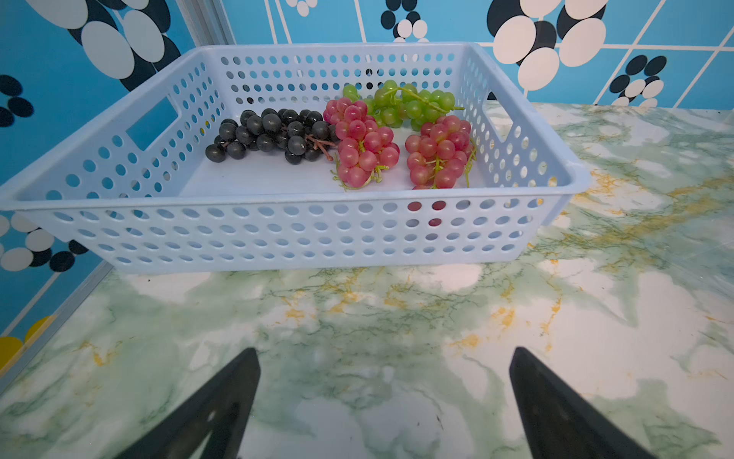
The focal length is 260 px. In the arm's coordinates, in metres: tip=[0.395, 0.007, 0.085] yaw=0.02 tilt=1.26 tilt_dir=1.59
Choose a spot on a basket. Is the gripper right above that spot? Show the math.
Basket: pixel (179, 212)
Spot straight below the gripper: (379, 409)
Error right in the image ≈ -0.117 m
Error up in the image ≈ 0.075 m
Image right, in the arm's axes = (cos(yaw), sin(yaw)) = (cos(0.02), sin(0.02)) = (1.000, 0.020)
Image up, in the arm's axes = (-sin(yaw), cos(yaw)) = (-0.020, 1.000)
Move = error right × image right + error up × image up = -0.117 × (1.000, 0.020) + 0.075 × (-0.020, 1.000) = (-0.119, 0.073) m
Target = tip + move = (0.395, 0.007) + (-0.119, 0.073) = (0.276, 0.080) m
Length of the move = √((-0.119)² + 0.073²) = 0.140 m
Lined up (within 0.02 m)? 0.140 ≥ 0.02, so no
